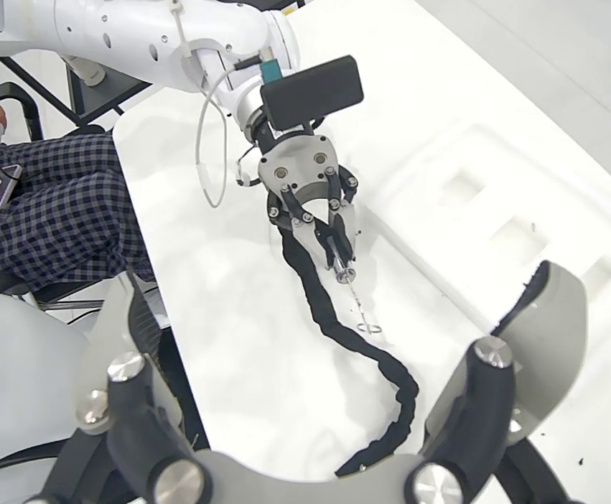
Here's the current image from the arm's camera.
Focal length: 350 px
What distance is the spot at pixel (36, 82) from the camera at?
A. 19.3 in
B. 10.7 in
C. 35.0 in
C
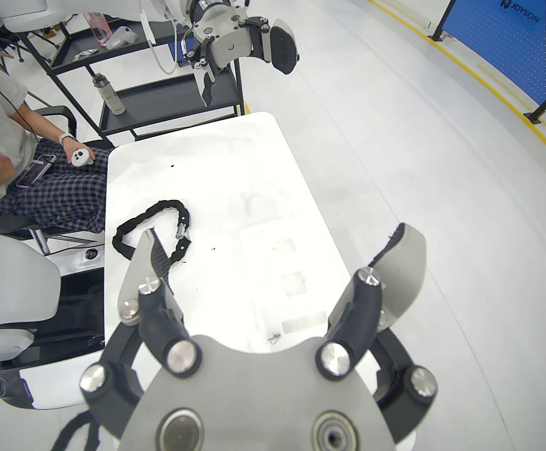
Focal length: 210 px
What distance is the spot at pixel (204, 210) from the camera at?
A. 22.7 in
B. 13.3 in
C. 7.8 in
A
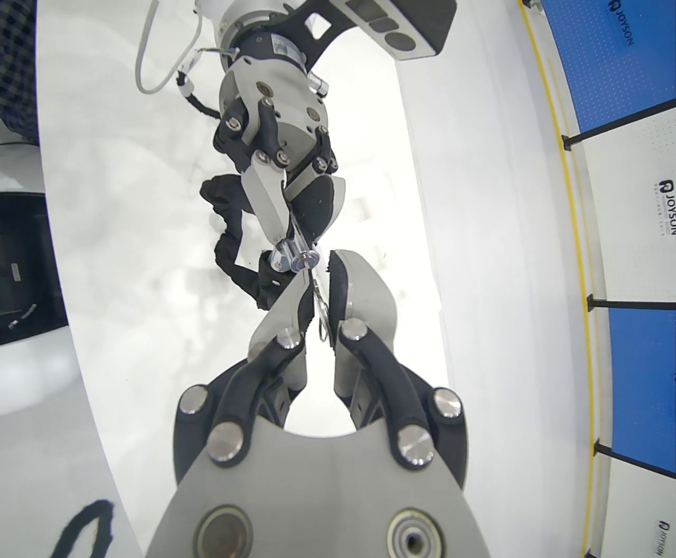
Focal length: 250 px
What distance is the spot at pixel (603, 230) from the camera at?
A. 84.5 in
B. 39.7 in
A
